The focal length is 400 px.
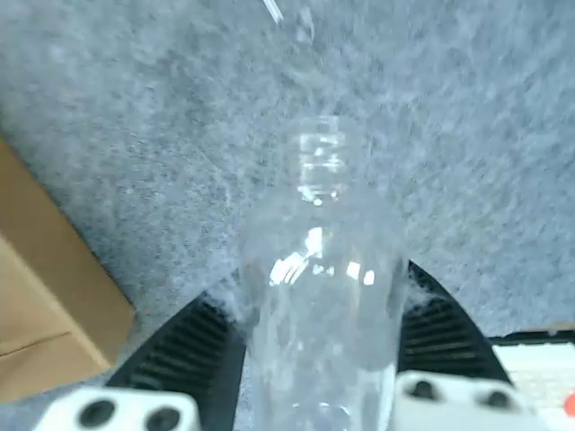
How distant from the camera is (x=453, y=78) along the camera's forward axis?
16.6 cm

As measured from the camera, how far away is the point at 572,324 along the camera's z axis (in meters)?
0.23

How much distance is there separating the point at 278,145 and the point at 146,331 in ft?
0.45

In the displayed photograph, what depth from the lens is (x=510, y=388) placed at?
7.7 cm

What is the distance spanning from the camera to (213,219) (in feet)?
0.65

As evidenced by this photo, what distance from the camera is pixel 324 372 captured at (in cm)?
11.4

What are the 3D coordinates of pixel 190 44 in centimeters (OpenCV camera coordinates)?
(-3.7, -6.6, 15.7)

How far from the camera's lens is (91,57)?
159 millimetres

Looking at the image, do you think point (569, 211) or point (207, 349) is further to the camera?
point (569, 211)

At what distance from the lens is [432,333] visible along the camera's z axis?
0.10 metres

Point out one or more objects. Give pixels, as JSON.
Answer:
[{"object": "clear bottle", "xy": [319, 279]}]

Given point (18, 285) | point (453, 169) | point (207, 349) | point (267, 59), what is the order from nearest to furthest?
point (207, 349) → point (267, 59) → point (453, 169) → point (18, 285)

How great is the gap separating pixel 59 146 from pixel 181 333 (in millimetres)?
123

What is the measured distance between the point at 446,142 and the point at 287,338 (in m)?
0.12

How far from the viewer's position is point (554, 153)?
183 mm

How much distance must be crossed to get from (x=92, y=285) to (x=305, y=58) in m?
0.14

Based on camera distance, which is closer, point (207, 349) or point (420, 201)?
point (207, 349)

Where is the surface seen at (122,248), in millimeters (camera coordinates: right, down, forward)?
(-83, 17, 206)
